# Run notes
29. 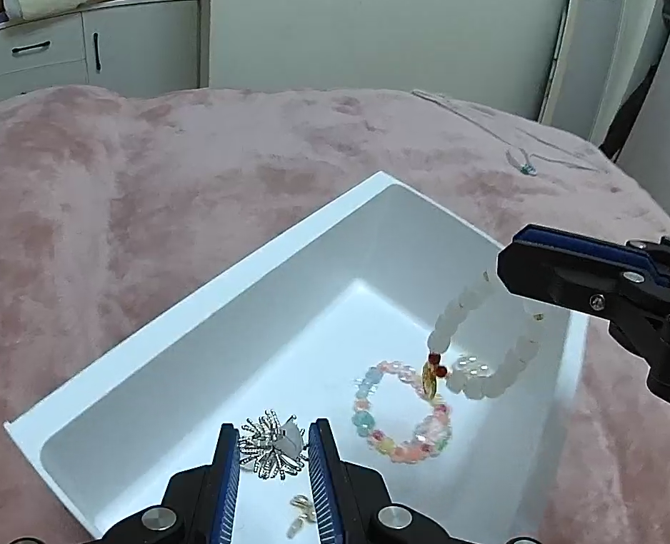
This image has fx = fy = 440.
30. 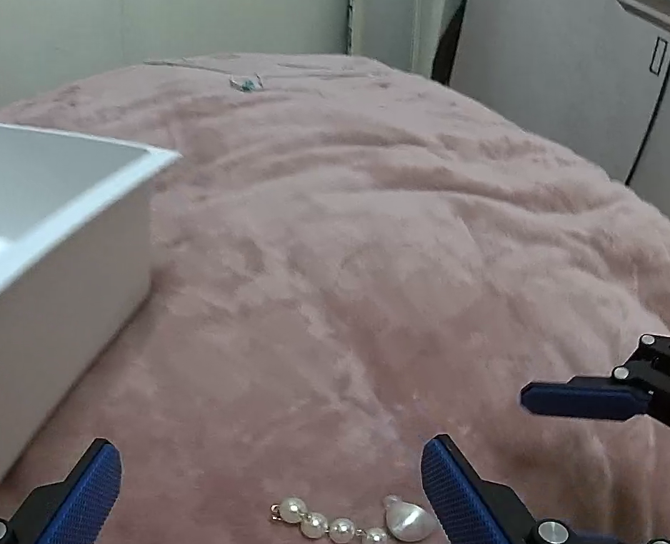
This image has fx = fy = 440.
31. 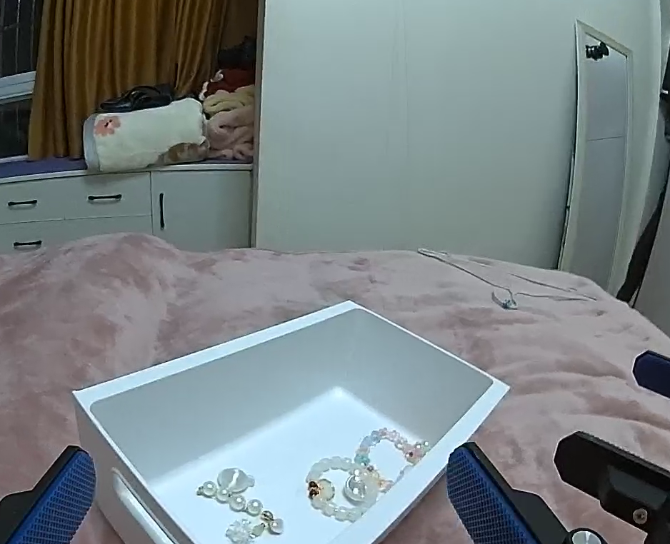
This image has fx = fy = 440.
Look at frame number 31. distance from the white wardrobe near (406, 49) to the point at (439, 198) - 51 cm
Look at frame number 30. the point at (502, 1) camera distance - 146 cm
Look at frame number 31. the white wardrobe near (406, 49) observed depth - 124 cm
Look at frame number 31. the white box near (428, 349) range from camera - 40 cm
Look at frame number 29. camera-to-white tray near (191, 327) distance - 17 cm
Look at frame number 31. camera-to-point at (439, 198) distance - 146 cm
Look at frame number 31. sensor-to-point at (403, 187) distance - 140 cm
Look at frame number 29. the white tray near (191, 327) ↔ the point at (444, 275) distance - 22 cm
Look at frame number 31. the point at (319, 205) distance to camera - 134 cm
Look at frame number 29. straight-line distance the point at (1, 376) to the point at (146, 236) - 18 cm
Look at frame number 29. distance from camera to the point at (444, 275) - 33 cm
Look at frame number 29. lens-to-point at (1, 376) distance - 19 cm
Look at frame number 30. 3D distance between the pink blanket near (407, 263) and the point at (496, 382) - 11 cm
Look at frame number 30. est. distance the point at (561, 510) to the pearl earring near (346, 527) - 12 cm
